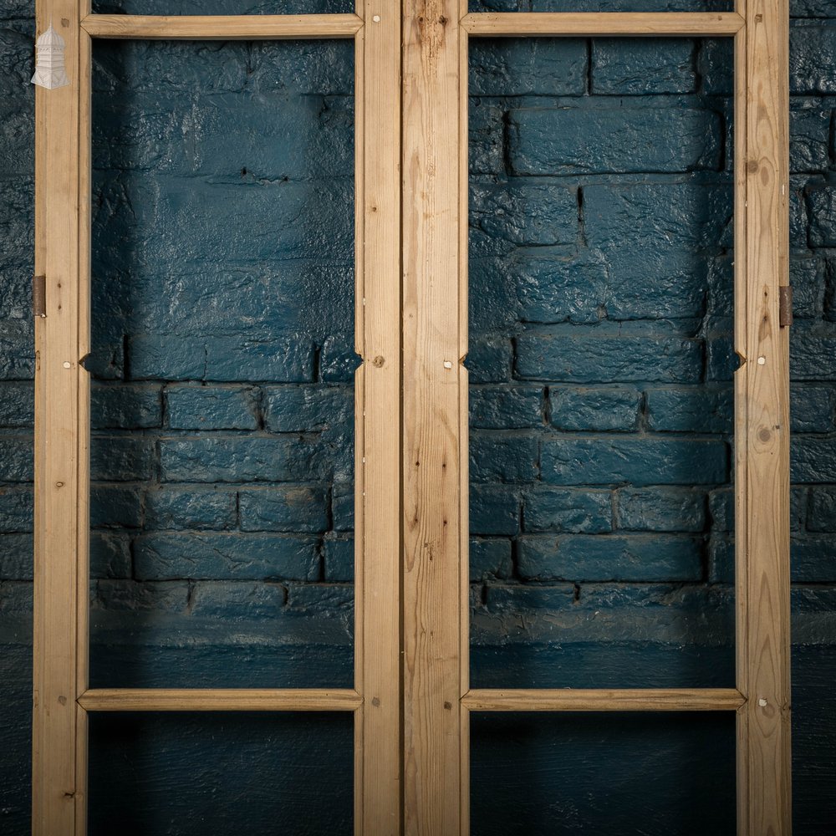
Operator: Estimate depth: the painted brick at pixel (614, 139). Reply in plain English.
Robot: The distance from the camera to the painted brick at pixel (614, 139) comes out to 1.25 m.
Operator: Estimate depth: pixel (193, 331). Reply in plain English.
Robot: The distance from the camera to pixel (193, 331) comes out to 1.27 m.
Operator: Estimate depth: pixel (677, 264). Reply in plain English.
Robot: The distance from the camera to pixel (677, 264) comes out to 1.26 m.
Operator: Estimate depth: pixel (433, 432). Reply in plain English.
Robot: The distance from the camera to pixel (433, 432) comes out to 1.17 m.
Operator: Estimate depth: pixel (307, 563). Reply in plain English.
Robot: The distance from the camera to pixel (307, 563) comes out to 1.27 m.
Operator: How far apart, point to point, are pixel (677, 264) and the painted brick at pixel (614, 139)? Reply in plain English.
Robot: Pixel (677, 264) and the painted brick at pixel (614, 139) sit about 0.15 m from each other.
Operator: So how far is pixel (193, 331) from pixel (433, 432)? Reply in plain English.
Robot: The vector from pixel (193, 331) to pixel (433, 432) has a length of 0.30 m.
